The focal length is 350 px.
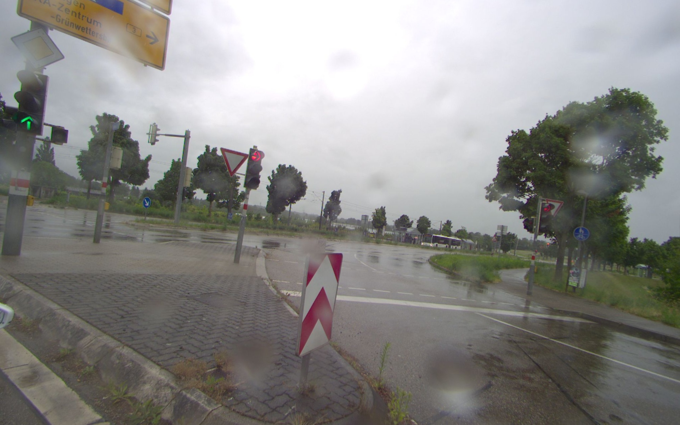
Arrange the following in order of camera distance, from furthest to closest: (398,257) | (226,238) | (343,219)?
(398,257) > (226,238) > (343,219)

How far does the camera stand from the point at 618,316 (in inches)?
409

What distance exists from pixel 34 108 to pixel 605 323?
46.9 feet

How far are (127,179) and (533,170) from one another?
1511 inches

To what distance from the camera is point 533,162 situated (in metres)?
17.2

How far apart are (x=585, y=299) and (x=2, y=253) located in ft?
61.7

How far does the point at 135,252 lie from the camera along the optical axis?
31.2 feet

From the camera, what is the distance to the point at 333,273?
37.5 ft

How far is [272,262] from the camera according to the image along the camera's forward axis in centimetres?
1210

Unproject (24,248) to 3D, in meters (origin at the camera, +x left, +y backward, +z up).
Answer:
(7.02, -7.74, -0.57)

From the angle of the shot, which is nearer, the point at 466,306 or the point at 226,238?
the point at 466,306

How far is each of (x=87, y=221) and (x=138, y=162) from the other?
80.9ft

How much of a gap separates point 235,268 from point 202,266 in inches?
35.2

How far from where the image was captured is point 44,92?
6698 millimetres

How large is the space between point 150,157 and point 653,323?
42441mm

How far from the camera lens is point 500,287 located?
48.7 ft

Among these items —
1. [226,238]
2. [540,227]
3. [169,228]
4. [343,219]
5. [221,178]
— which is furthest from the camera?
[221,178]

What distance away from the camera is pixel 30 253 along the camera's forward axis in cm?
725

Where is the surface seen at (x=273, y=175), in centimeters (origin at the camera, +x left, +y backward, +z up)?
(996, -5110, 657)

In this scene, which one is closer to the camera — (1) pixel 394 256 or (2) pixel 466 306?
(2) pixel 466 306

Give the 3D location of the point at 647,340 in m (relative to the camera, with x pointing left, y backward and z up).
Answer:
(-7.25, -8.28, -2.70)

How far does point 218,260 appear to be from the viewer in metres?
10.2

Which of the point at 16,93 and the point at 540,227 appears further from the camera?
the point at 540,227
